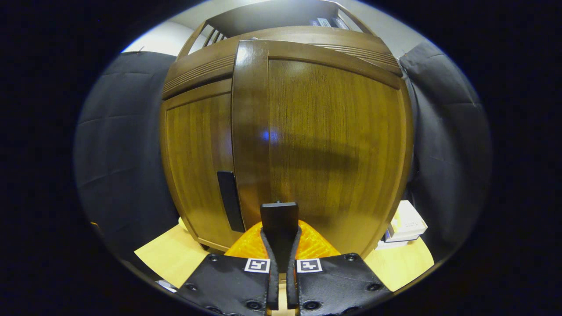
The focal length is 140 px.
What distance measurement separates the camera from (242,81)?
11.0 cm

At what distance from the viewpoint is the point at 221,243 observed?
1.083ft

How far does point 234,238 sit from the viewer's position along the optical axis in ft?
0.995

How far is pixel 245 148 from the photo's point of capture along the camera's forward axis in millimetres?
130

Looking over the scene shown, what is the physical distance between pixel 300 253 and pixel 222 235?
33.5 centimetres

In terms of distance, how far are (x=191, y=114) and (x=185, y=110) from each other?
0.92 inches

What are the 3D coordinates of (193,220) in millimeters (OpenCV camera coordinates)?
(-260, 194, 316)

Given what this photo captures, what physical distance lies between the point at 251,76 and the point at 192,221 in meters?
0.437

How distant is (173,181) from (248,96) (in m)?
0.320

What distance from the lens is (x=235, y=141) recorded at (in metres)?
0.127

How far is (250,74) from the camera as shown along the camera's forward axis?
0.109 meters

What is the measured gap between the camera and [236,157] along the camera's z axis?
0.131 meters

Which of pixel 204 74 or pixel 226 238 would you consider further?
pixel 226 238

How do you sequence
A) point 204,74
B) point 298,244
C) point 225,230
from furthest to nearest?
point 225,230
point 204,74
point 298,244

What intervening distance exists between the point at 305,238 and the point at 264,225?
0.036 metres

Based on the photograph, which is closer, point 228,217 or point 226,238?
point 228,217

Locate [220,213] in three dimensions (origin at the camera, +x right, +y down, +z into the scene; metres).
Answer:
(-0.142, 0.135, 0.280)

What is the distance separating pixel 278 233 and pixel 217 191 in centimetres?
20.2

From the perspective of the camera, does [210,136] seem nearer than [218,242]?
Yes

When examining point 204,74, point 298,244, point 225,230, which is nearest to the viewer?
point 298,244

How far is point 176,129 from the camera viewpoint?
237mm

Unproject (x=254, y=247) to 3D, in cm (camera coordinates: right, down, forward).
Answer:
(-2.1, 7.1, 8.3)

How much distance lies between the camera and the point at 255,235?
103 mm
